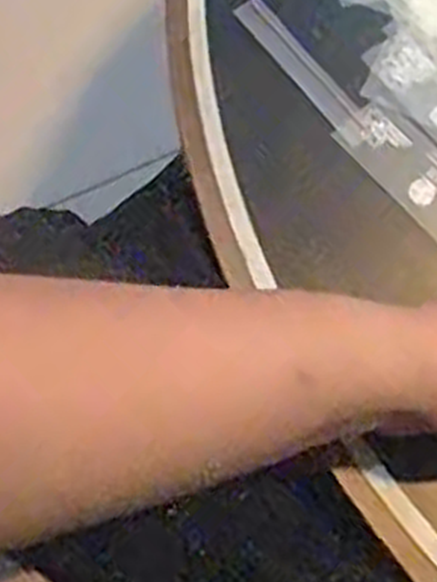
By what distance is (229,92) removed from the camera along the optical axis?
511 mm

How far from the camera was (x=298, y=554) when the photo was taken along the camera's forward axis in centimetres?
42.9

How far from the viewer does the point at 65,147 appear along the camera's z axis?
45.06 inches

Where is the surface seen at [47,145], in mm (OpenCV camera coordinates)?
(-203, -173, 1158)

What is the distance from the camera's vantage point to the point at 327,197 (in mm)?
501

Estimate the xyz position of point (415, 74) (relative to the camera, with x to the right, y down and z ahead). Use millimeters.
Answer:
(107, -117, 519)

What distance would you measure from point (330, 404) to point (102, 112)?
82.4 centimetres

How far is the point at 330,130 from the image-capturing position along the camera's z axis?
506 millimetres

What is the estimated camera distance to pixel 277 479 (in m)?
0.44

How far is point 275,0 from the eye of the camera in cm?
53.0

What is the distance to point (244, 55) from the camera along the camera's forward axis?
517 millimetres

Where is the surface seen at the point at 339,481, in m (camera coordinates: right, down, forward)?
(0.055, 0.085, 0.451)

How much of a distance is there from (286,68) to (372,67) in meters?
0.05

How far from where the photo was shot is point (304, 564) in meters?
0.43

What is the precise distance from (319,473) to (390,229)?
0.423 ft

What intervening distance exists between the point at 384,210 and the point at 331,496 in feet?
0.47
